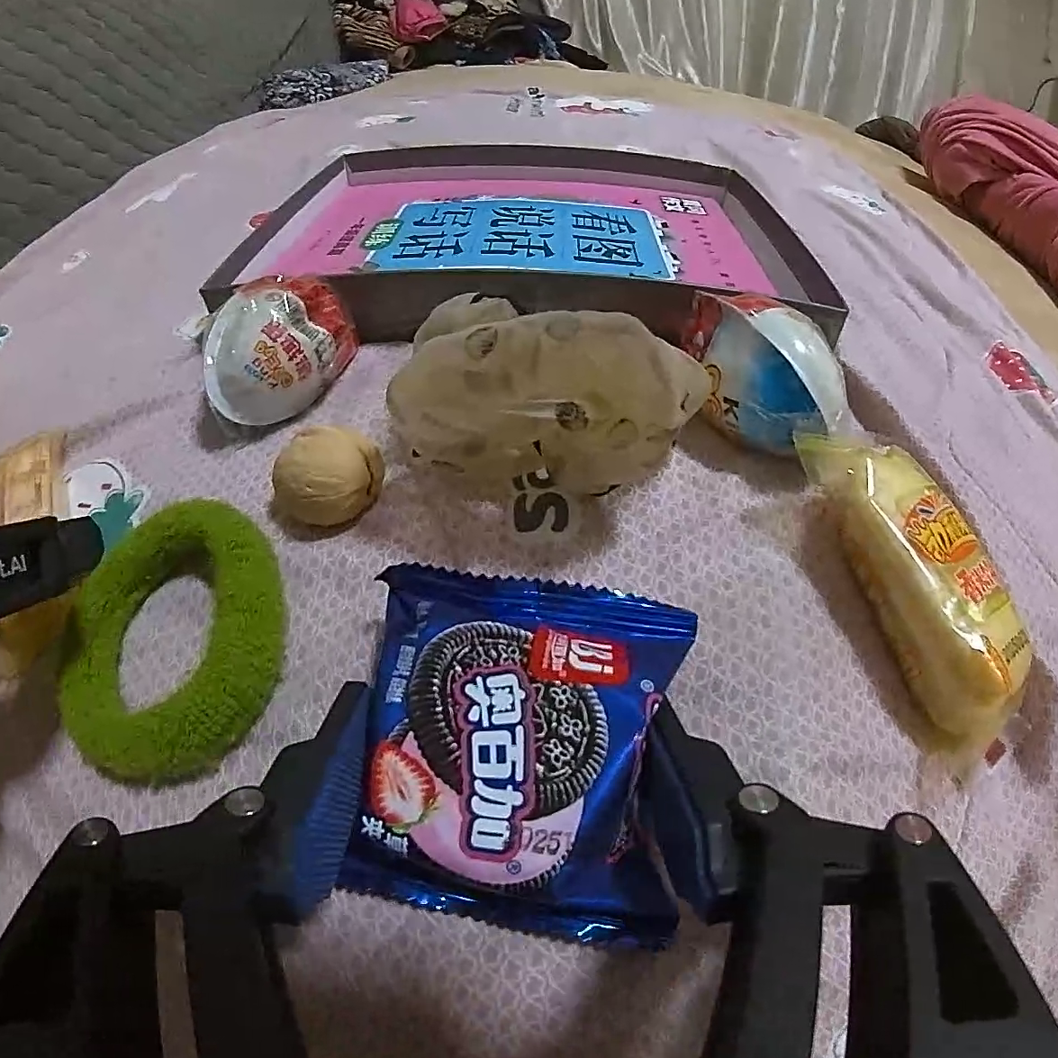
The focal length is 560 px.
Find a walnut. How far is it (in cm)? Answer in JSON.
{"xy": [327, 486], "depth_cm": 14.9}
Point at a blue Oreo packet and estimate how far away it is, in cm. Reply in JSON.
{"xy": [510, 732], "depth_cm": 9.8}
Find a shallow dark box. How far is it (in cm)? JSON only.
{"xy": [546, 165], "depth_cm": 34.3}
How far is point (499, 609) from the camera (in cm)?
11.3
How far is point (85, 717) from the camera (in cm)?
10.9
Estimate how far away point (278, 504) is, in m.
0.165
